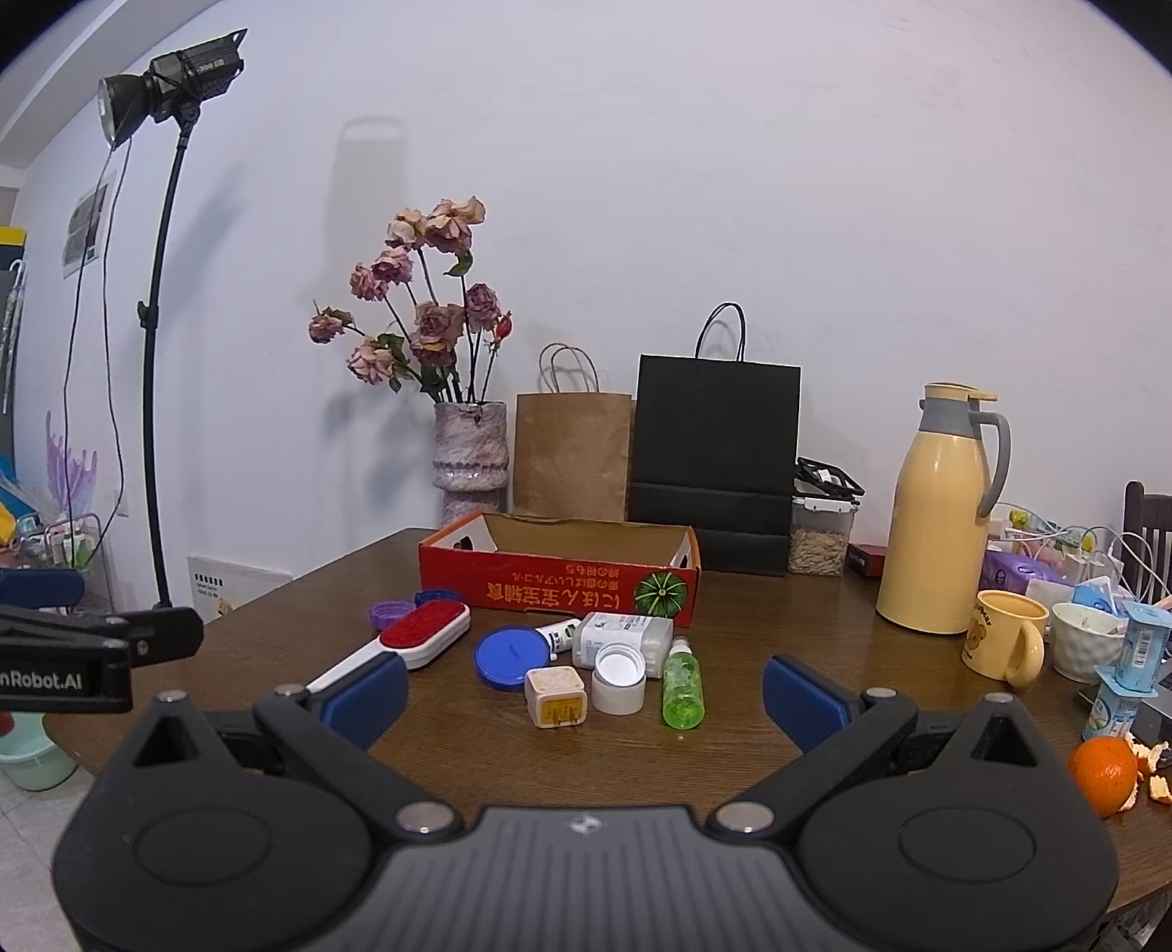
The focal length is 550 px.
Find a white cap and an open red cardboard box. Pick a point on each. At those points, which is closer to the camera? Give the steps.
White cap: at (620, 677), depth ≈ 42.3 cm
Open red cardboard box: at (557, 583), depth ≈ 60.9 cm
Comparison: 42.3 < 60.9
Closer: white cap
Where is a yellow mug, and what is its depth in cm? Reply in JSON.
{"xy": [1008, 649], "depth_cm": 43.6}
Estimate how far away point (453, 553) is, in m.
0.618
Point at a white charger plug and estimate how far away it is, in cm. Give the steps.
Location: (554, 696)
Opposite edges: (527, 701), (586, 693)
Size in pixels = √((586 − 527)² + (701 − 693)²) = 60 px
True size ≈ 4.6 cm
Depth = focal length × true size ÷ size in pixels = 550 × 4.6 ÷ 60 = 42.2 cm
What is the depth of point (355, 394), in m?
1.019
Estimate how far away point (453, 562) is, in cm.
62.1
